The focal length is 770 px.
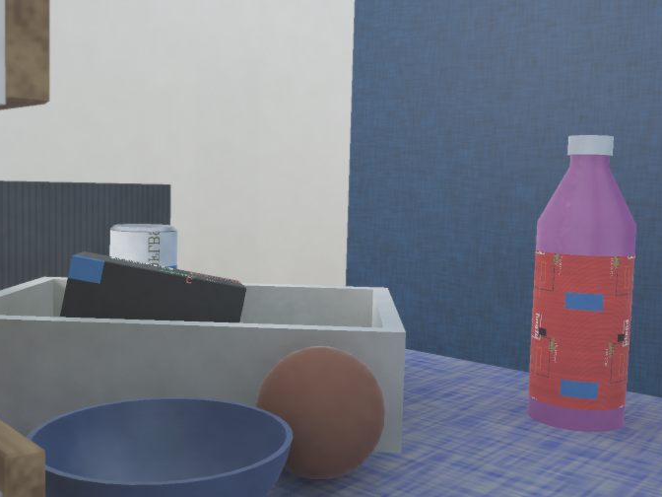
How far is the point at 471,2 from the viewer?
1085 mm

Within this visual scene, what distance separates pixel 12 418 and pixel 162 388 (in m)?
0.10

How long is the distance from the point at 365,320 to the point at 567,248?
19.7cm

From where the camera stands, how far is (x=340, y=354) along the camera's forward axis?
420mm

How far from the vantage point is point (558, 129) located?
101.4 cm

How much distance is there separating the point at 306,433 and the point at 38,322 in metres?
0.19

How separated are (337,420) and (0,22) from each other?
10.02 inches

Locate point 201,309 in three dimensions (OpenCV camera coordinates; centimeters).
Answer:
(-9.1, 4.3, 54.0)

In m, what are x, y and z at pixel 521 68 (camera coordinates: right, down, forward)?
(0.258, -0.244, 1.042)

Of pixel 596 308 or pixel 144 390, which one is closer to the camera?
pixel 144 390

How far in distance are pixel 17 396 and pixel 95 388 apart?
49mm

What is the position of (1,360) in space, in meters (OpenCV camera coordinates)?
(-0.203, 0.069, 0.472)

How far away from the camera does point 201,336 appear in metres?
0.47

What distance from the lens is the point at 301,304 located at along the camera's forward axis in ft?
2.15

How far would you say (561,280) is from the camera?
0.53 m

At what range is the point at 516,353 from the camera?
3.499 ft

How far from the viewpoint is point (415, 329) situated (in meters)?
1.17

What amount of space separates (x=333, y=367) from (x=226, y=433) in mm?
67

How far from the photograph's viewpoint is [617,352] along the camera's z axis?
524 millimetres
